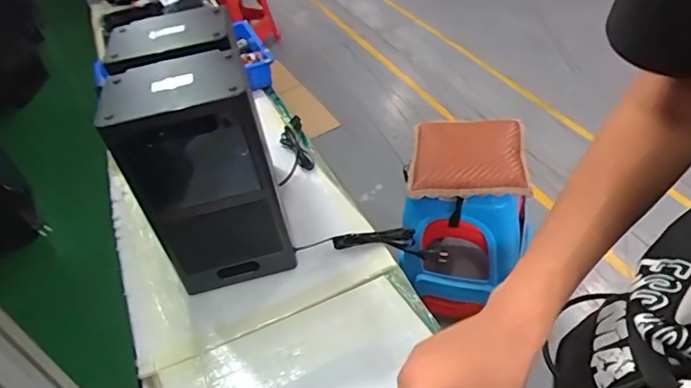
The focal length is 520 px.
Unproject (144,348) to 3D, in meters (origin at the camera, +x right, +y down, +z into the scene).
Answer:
(-0.312, 0.239, 0.807)

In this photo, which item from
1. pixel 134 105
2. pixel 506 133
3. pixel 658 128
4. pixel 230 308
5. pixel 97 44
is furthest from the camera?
pixel 97 44

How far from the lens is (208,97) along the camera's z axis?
0.665 metres

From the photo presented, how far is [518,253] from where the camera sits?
142.9cm

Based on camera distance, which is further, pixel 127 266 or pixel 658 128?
pixel 127 266

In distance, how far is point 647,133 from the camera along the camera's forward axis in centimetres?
38.2

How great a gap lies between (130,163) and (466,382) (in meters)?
0.527

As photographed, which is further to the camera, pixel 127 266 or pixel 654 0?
pixel 127 266

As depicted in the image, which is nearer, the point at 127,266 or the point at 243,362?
the point at 243,362

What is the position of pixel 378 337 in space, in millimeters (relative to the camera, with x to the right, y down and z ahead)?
(49, 216, 782)

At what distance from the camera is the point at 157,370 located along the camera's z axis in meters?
0.780

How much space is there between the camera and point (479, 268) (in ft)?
6.137

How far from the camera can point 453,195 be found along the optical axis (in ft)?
4.256

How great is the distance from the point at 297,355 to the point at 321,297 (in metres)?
0.109

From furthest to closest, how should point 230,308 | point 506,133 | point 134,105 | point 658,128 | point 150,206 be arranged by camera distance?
point 506,133
point 230,308
point 150,206
point 134,105
point 658,128

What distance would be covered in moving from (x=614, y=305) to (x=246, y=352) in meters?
0.547

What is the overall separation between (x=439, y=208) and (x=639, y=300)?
1.044m

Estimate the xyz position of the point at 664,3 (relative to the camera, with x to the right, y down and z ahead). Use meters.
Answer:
(0.179, -0.107, 0.293)

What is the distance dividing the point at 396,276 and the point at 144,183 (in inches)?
16.62

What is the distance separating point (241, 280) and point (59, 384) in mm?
455

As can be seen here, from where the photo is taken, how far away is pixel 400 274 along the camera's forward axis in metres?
0.887

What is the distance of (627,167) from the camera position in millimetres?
383

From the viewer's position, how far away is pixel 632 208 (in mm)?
391
